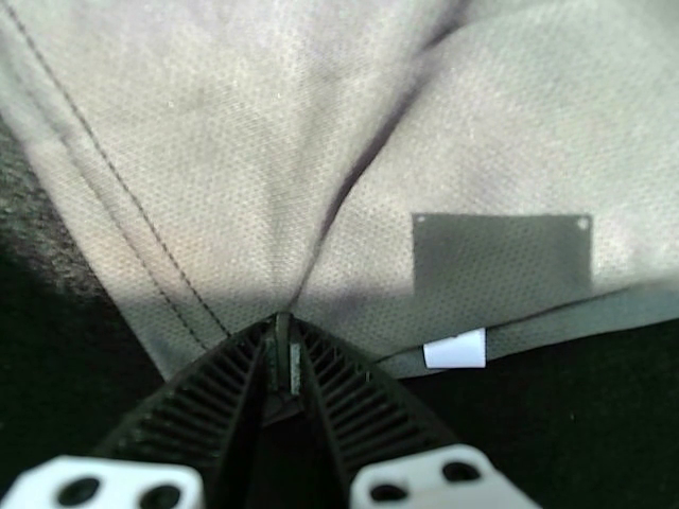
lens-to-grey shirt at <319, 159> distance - 124 mm
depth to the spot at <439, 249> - 124 mm
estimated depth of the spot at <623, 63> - 120 mm
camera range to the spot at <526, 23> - 119 mm
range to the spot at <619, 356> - 141 mm
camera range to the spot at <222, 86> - 122 mm
